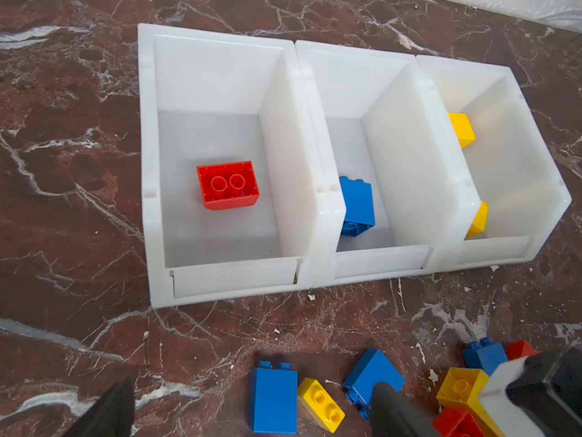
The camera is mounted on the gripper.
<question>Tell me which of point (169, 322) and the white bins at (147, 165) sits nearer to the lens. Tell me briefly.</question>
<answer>The white bins at (147, 165), I think.</answer>
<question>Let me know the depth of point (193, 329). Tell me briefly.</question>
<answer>About 0.22 m.</answer>
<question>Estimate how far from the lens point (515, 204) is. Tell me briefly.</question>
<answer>Somewhere near 0.34 m.</answer>
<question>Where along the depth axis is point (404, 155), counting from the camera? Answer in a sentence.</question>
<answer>It's about 0.30 m away.</answer>
